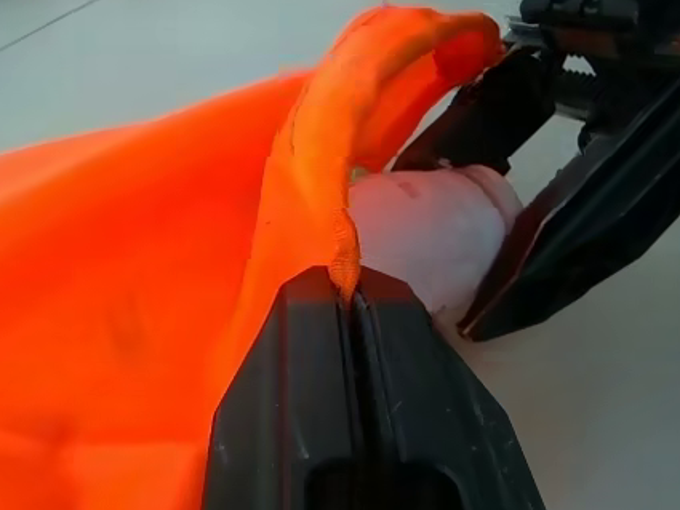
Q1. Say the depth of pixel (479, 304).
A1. 5.6in

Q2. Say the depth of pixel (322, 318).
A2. 3.0in

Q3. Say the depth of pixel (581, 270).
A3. 5.4in

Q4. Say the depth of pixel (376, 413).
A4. 2.6in

